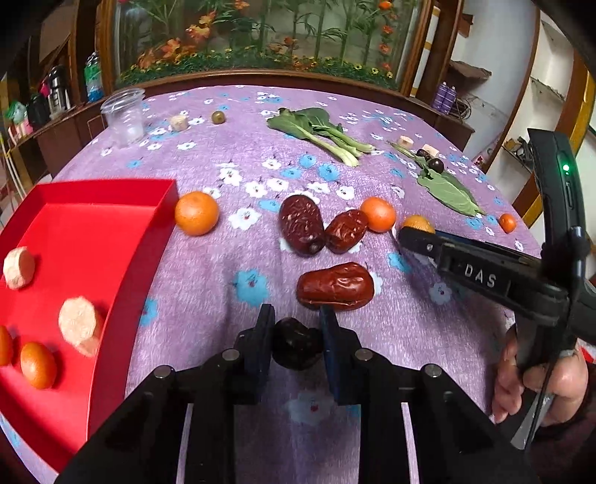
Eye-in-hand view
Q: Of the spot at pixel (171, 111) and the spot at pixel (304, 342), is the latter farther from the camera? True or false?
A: False
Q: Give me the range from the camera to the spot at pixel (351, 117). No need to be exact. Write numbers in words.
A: Seventeen inches
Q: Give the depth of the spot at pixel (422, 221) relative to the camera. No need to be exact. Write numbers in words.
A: Seven inches
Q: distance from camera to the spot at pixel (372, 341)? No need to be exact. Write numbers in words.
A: Five inches
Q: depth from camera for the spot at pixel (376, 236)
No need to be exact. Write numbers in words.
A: Eight inches
